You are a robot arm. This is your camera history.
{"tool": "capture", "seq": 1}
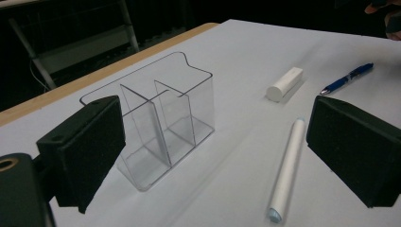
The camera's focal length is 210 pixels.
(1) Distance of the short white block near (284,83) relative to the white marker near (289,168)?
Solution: around 15.3 cm
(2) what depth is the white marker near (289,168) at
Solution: around 21.7 cm
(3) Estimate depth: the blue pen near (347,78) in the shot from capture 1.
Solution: around 34.2 cm
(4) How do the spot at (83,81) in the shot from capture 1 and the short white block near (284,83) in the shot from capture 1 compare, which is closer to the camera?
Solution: the short white block near (284,83) in the shot from capture 1
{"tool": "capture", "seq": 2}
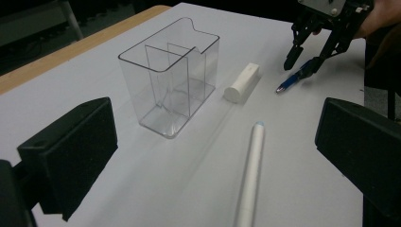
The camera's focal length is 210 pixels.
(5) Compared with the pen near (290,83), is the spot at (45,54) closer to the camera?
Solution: no
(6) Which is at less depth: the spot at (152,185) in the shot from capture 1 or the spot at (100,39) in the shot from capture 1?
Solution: the spot at (152,185) in the shot from capture 1
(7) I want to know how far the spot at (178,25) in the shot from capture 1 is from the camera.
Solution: around 276.4 cm
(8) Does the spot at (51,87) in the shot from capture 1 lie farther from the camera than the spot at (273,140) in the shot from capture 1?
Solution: yes
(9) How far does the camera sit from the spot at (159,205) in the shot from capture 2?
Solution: around 20.5 cm
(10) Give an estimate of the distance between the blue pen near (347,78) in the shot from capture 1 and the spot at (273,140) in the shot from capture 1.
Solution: around 19.5 cm
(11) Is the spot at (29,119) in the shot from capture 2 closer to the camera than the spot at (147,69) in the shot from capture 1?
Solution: no
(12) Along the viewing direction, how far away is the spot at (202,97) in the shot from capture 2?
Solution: around 30.2 cm
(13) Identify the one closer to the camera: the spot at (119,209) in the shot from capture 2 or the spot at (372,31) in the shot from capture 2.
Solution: the spot at (119,209) in the shot from capture 2
